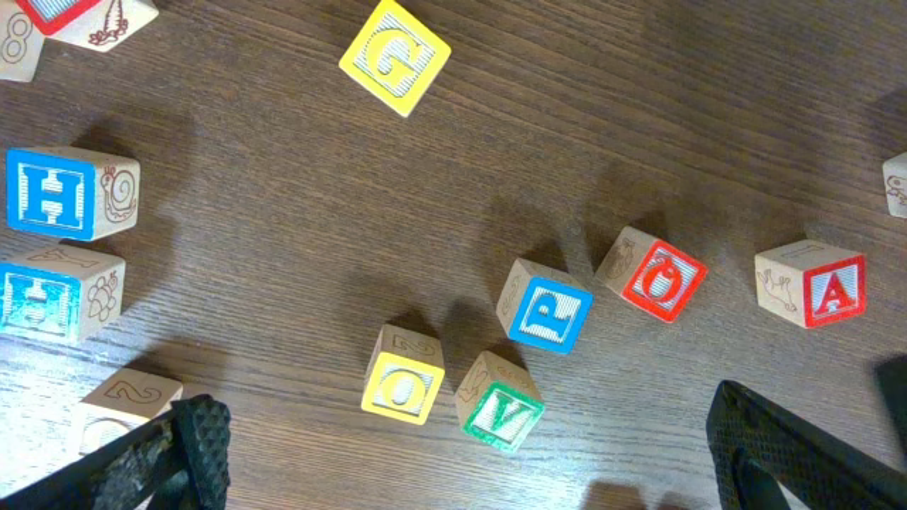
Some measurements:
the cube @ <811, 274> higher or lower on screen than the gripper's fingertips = higher
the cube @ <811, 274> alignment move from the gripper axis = 6 inches right / 1 inch down
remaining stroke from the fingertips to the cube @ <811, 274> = 4 inches
